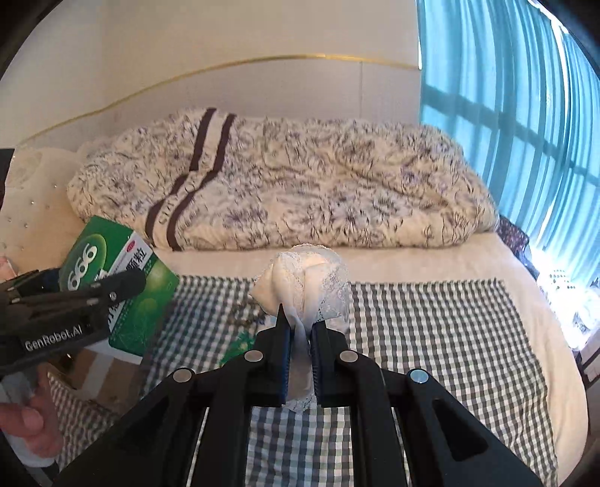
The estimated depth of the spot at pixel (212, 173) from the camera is 73.7 centimeters.
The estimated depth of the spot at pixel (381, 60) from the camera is 83.6 centimeters.
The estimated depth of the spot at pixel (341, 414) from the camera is 24.6 centimeters.
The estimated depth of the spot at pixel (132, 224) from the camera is 56.5 centimeters.
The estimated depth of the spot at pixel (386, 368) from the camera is 29.1 centimeters.
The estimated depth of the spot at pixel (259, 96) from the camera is 101.0 centimeters.
